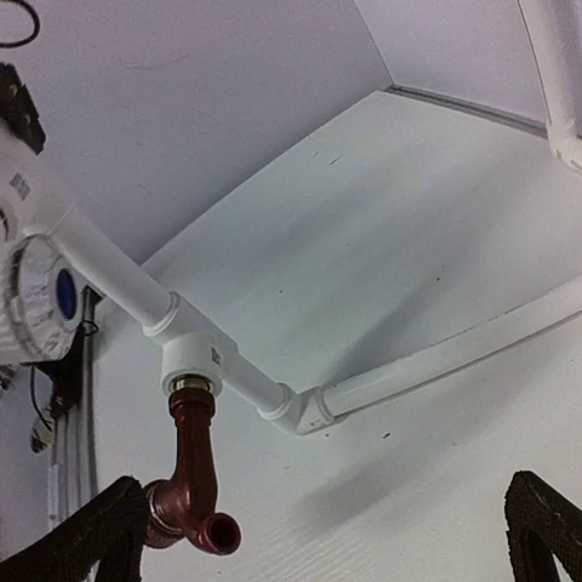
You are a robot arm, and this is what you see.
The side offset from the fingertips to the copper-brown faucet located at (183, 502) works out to 0.073 m to the left.
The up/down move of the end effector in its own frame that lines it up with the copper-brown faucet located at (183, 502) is 0.086 m down.
